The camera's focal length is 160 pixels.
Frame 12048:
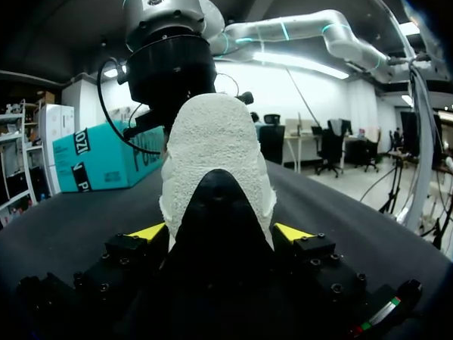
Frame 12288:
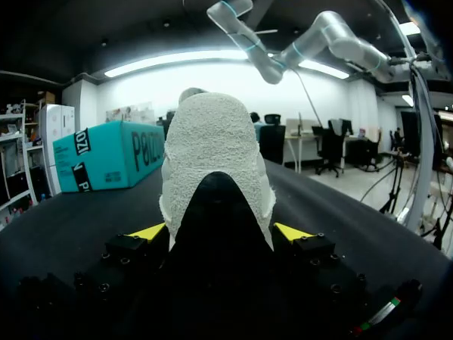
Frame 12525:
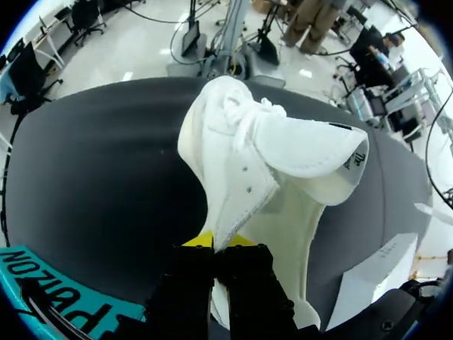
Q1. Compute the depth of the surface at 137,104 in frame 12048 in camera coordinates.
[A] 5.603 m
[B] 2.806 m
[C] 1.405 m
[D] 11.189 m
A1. B

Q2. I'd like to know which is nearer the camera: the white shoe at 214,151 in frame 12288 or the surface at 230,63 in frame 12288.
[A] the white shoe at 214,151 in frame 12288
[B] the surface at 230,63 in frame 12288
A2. A

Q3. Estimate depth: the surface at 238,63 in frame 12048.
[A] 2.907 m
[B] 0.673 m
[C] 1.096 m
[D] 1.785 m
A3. A

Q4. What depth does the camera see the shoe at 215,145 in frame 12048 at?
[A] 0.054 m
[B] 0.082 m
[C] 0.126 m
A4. B

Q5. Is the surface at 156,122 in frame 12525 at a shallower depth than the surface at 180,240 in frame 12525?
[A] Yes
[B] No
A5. B

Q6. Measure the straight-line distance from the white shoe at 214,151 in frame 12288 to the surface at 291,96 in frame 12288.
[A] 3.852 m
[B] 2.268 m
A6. A

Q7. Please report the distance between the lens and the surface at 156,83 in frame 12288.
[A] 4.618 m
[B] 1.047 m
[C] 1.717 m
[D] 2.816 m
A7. D

